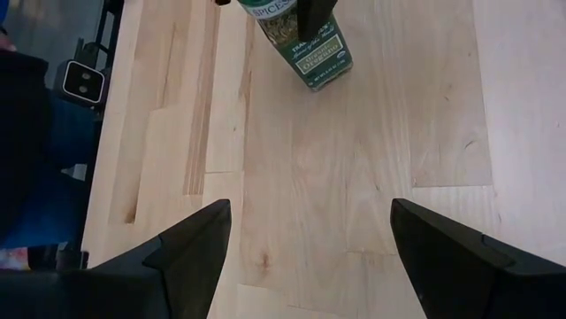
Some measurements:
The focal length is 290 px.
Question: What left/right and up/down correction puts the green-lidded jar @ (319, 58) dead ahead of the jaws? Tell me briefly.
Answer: The offset is 1.5 cm right and 5.3 cm up.

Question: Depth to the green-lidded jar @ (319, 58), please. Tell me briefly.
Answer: 20.3 cm or so.

